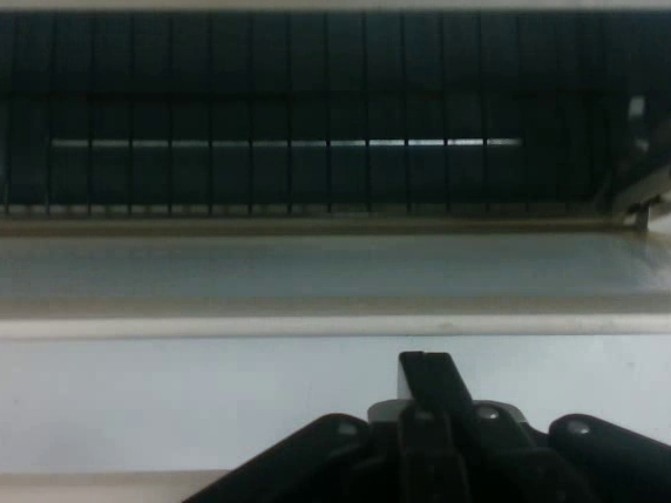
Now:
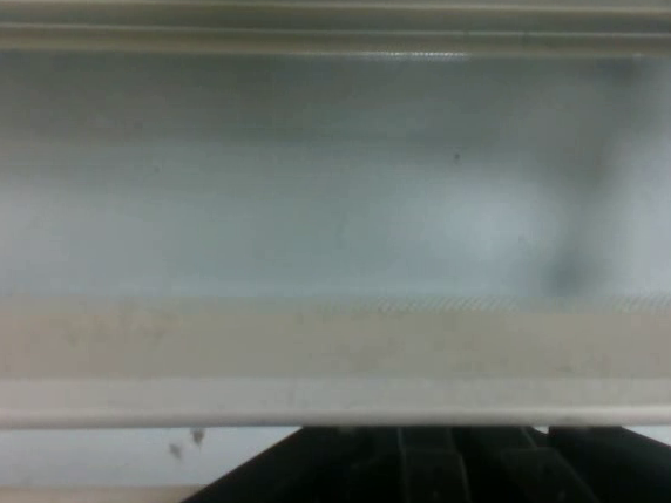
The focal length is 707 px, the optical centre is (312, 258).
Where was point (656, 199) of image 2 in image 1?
[566, 350]
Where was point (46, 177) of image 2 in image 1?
[74, 342]
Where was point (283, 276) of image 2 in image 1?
[264, 421]
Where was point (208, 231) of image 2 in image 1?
[204, 385]
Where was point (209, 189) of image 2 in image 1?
[204, 348]
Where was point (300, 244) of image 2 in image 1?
[278, 394]
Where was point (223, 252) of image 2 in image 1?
[217, 402]
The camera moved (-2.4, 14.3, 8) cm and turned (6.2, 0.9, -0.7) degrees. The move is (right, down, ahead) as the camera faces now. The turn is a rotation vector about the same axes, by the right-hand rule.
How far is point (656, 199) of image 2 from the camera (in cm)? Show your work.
Same point in image 1: (566, 350)
Lens distortion: small
Without the rotation = (566, 350) rotated by (-6.2, -0.9, 0.7) degrees = (557, 432)
Shift in y = 432 - 199 = 233 px
Pixels from centre = 432 - 258 = 174 px
Depth = (focal length * move down - pixels from centre * move ahead) / shift = (707 * 14.3 - 174 * 8) / 233 = (10110.1 - 1392) / 233 = 8718.1 / 233 = 37.4 cm
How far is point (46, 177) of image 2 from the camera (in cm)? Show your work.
Same point in image 1: (74, 342)
Lens distortion: small
Without the rotation = (74, 342) rotated by (-6.2, -0.9, 0.7) degrees = (55, 419)
Shift in y = 419 - 177 = 242 px
Pixels from centre = 419 - 258 = 161 px
Depth = (focal length * move down - pixels from centre * move ahead) / shift = (707 * 14.3 - 161 * 8) / 242 = (10110.1 - 1288) / 242 = 8822.1 / 242 = 36.5 cm
